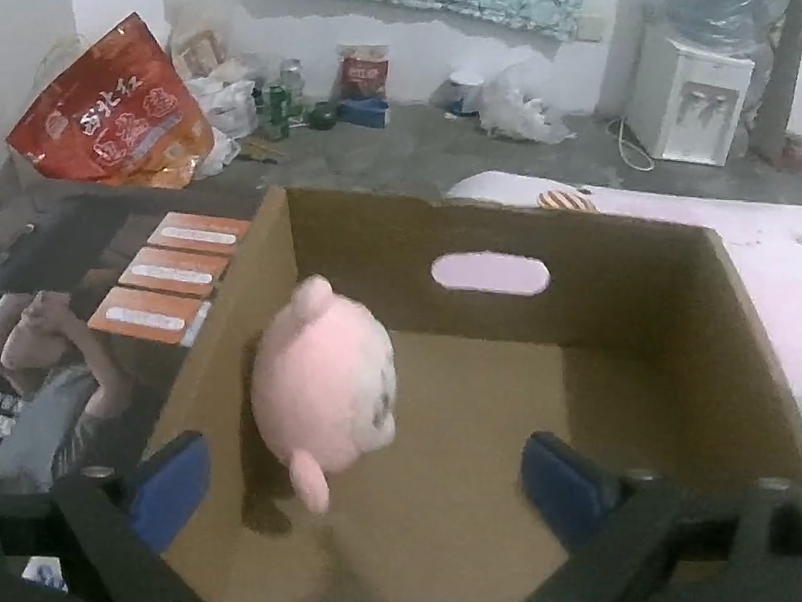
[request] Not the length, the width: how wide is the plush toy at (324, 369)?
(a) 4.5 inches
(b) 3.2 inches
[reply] b
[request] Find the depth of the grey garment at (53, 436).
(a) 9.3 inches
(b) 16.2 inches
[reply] b
